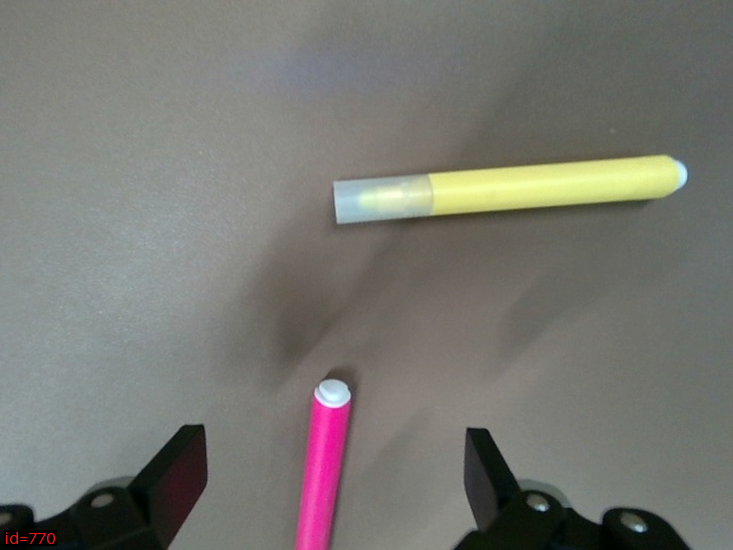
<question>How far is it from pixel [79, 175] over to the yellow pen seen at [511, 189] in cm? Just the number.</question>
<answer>15.6</answer>
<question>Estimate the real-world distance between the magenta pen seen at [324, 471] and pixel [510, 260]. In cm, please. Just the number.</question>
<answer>12.0</answer>
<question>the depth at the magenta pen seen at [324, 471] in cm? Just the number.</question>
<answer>19.2</answer>
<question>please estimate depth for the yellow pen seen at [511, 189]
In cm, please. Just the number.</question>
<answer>16.1</answer>
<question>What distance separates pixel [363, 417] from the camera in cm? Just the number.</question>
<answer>19.7</answer>
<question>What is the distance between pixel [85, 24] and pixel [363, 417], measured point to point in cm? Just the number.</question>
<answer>17.9</answer>
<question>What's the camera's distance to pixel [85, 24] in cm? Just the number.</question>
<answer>14.4</answer>
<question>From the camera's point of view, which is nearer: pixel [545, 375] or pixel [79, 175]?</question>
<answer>pixel [79, 175]</answer>
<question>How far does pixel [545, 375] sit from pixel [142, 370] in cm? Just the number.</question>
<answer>17.4</answer>
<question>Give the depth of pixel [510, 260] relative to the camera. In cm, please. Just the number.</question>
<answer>18.1</answer>
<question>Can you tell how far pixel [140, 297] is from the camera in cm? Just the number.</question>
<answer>17.3</answer>
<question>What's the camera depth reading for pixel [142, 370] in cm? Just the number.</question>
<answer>18.2</answer>
